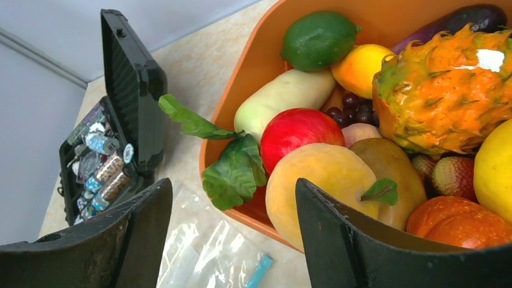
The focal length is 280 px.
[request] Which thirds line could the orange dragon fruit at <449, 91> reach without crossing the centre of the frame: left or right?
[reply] Right.
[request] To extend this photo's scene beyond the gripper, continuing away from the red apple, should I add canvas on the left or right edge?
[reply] Left.
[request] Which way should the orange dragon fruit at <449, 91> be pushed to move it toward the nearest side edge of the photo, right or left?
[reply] Right.
